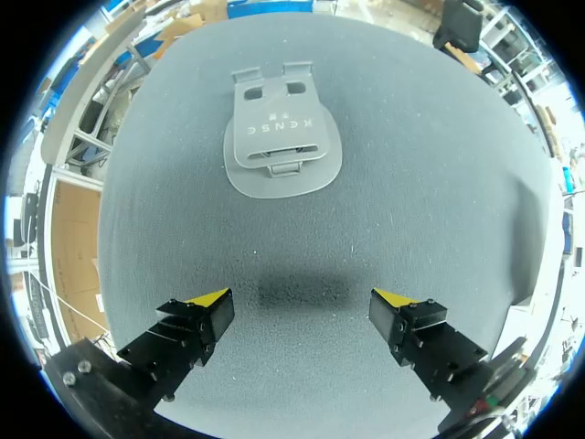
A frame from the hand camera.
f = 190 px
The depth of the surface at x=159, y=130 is 5.0in.
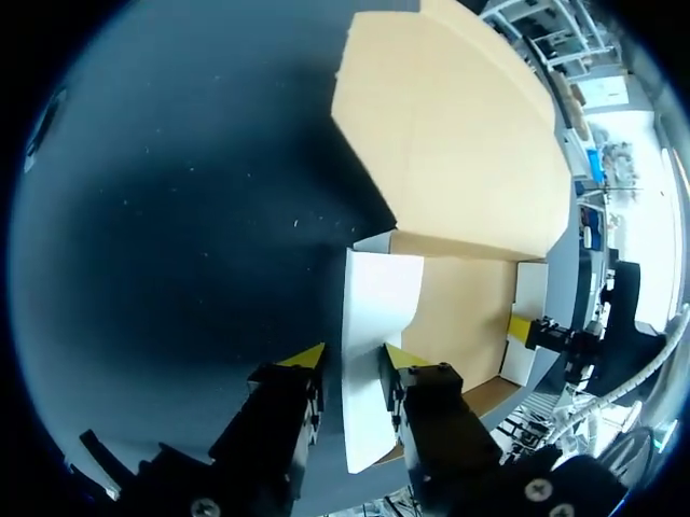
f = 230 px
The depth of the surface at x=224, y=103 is 3.6in.
